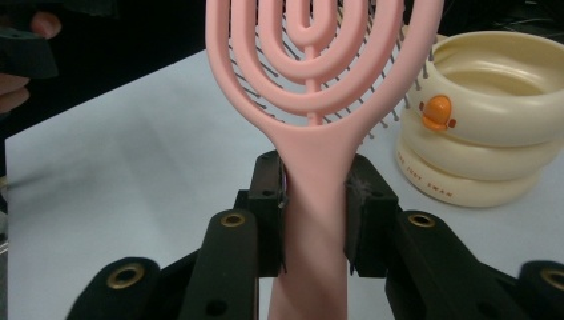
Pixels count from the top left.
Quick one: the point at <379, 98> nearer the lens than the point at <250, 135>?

Yes

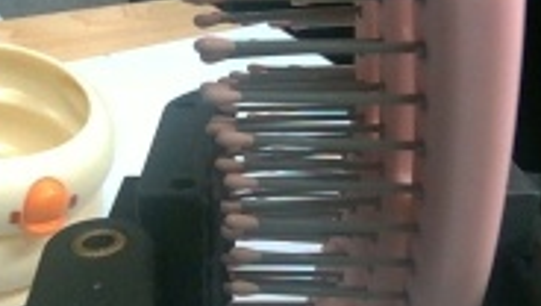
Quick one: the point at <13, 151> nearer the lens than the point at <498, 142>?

No

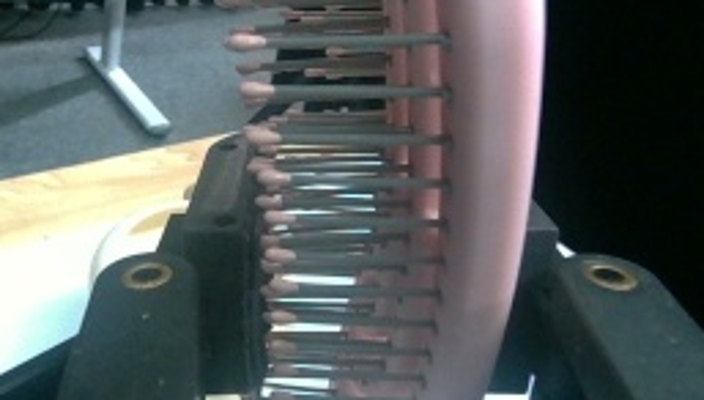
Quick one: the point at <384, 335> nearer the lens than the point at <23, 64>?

Yes

